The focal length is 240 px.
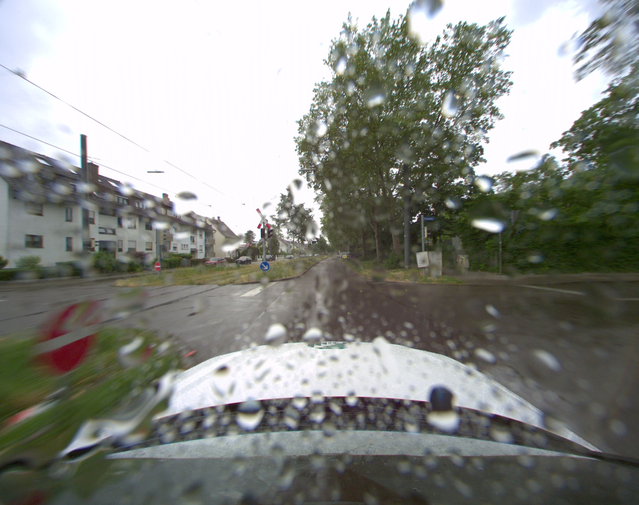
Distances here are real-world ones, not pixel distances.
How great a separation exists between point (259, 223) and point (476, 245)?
1366 cm

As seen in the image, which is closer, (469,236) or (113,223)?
(469,236)

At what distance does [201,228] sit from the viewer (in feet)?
149

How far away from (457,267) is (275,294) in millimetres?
12697

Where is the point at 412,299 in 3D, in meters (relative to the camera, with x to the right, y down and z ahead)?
(2.89, 1.55, 7.82)

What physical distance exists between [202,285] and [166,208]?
3174 centimetres

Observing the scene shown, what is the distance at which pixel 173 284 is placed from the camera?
44.9 ft

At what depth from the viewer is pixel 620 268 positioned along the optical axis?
12.8 m

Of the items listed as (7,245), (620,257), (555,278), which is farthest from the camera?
(7,245)

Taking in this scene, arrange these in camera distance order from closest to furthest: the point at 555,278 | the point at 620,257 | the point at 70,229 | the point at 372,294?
1. the point at 372,294
2. the point at 555,278
3. the point at 620,257
4. the point at 70,229

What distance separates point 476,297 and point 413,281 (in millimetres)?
5247

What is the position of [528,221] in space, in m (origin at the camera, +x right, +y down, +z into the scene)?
(11.83, -1.72, 13.83)

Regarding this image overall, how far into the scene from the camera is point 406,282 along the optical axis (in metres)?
13.0

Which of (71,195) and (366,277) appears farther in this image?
(71,195)

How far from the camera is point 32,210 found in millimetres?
20059

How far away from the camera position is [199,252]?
45.6m

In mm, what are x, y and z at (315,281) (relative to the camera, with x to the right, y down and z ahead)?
(-493, 1756, 14146)

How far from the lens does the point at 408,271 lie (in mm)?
17305

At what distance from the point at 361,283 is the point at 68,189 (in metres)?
29.4

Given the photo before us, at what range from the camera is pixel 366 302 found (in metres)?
7.52

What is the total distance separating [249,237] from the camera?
1418 centimetres

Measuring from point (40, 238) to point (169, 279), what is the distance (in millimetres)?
15249

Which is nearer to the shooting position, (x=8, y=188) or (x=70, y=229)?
(x=8, y=188)
